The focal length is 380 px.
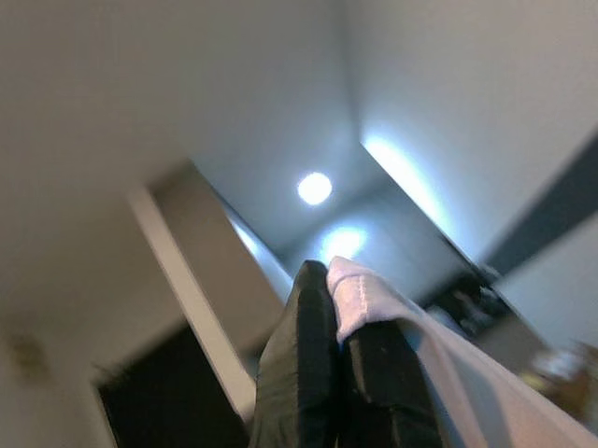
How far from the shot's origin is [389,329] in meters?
0.074

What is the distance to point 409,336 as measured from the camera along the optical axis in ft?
0.248

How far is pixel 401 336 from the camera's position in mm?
75

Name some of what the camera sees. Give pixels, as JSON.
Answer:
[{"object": "T-shirt", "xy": [361, 288]}]
